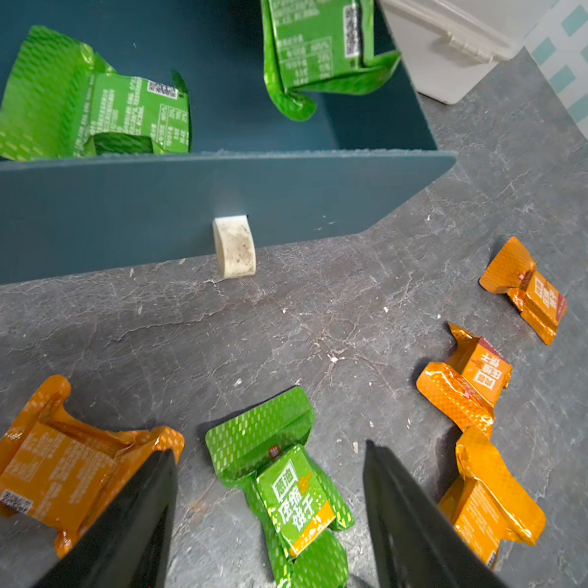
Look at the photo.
Would a gripper moving from the green cookie seen at (290,488) to the orange cookie seen at (54,468) need to go rightward in the frame? -> no
A hand reaching in from which edge of the photo is more likely to knock the orange cookie seen at (54,468), right or left? -> left
